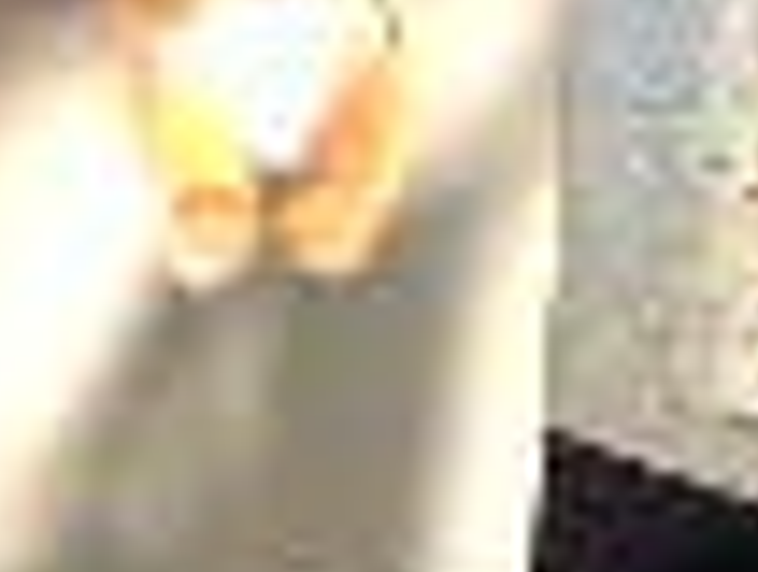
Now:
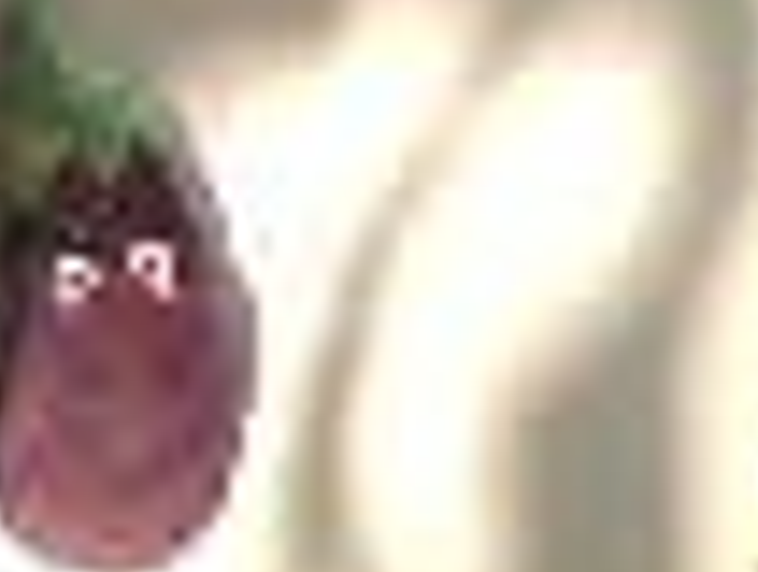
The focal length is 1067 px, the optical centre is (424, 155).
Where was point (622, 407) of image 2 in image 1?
hidden
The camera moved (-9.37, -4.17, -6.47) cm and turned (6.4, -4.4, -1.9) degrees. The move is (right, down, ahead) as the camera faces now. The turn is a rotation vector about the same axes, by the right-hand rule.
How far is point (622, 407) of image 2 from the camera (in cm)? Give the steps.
Same point in image 1: hidden, so can't triangulate
Depth by eye ≈ 49.0 cm
